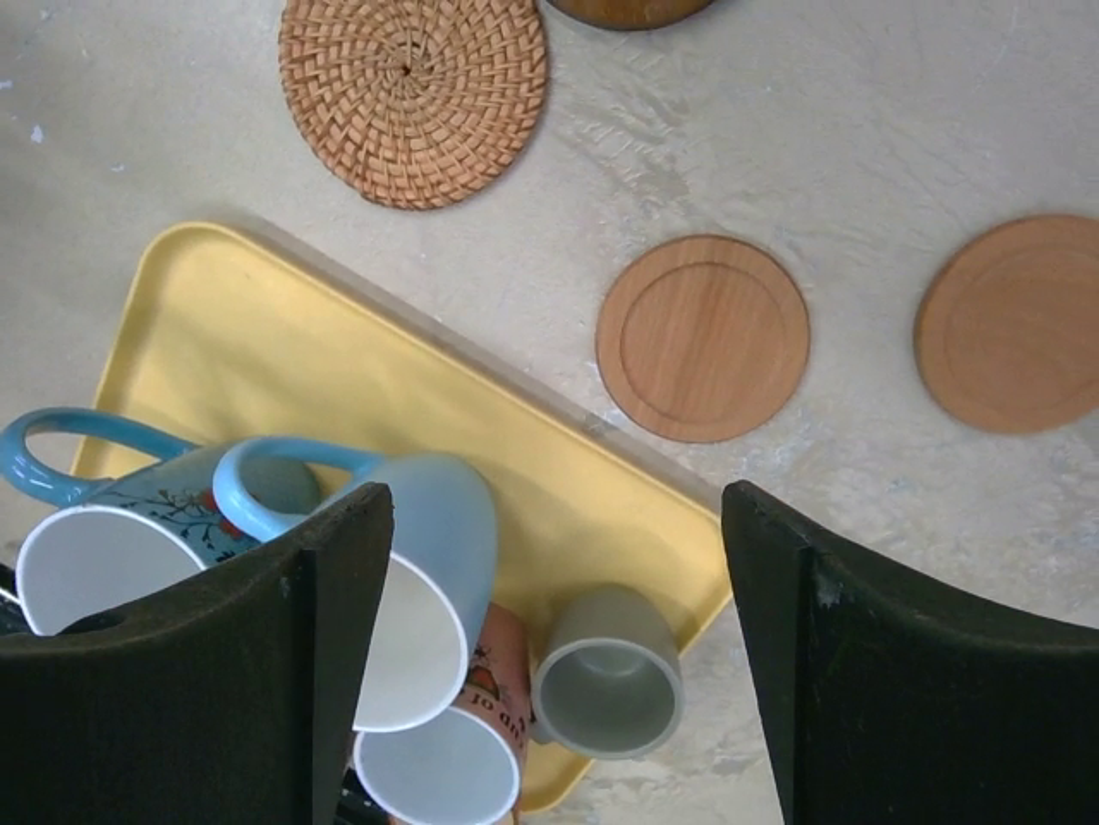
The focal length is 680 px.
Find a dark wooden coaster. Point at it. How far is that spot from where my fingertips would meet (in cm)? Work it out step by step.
Where the fingertips would meet: pixel (555, 493), depth ≈ 15.0 cm
Dark wooden coaster: pixel (704, 318), depth ≈ 28.5 cm
Ahead = object depth - fingertip depth = 28.5 - 15.0 = 13.5 cm
Right of the fingertips ≈ 6.2 cm
Down from the fingertips ≈ -5.9 cm
Distance = √(ahead² + right² + down²) = √(13.5² + 6.2² + (-5.9)²) = 16.0 cm
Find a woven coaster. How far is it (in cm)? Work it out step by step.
Location: (414, 95)
Edges: (289, 104), (541, 104)
Apparent size = 541 - 289 = 252 px
True size ≈ 10.5 cm
Distance from the camera = focal length × true size / apparent size = 680 × 10.5 / 252 = 28.3 cm
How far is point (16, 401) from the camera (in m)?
0.339
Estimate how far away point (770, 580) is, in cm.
11.6
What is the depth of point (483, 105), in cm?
26.6
